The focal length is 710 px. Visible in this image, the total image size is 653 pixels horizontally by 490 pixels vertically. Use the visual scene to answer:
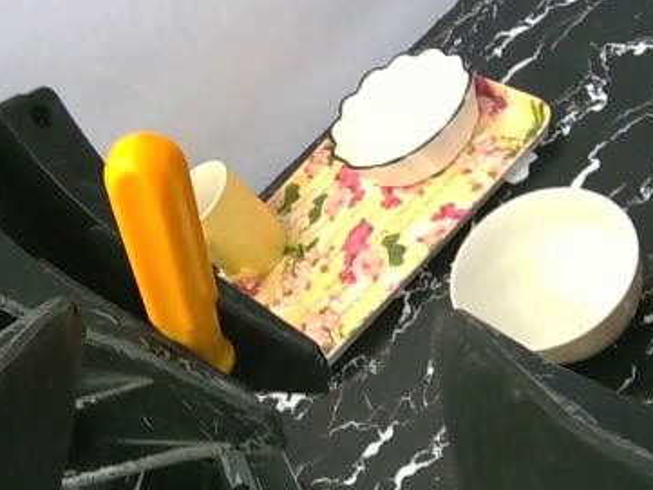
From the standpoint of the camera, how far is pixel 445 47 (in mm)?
722

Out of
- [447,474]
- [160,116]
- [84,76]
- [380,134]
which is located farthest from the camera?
[160,116]

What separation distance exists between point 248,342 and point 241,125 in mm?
613

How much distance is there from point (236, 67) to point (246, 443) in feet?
2.029

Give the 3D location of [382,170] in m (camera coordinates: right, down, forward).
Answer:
(0.047, -0.063, 0.611)

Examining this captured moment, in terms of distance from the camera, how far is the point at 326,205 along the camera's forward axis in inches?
27.16

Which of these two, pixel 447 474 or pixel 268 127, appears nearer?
pixel 447 474

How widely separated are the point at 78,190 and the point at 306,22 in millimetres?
591

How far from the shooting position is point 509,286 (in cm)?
48.1

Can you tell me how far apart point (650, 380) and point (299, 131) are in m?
0.483

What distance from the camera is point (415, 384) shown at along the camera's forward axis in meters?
0.524

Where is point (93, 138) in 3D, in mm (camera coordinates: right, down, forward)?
(-244, -112, 721)

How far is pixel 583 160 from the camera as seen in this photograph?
0.547 m

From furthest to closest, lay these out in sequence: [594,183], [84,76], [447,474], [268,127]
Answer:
[268,127]
[84,76]
[594,183]
[447,474]

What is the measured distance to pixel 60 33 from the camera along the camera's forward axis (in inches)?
25.78

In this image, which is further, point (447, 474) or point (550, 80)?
point (550, 80)

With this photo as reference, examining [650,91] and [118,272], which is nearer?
[118,272]

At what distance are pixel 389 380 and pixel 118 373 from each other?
0.382m

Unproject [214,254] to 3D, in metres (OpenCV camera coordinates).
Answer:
(-0.102, 0.008, 0.637)

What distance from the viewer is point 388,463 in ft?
1.643

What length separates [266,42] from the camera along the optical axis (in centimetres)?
74.0

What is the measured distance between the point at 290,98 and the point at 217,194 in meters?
0.210

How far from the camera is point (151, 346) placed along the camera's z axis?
173 millimetres
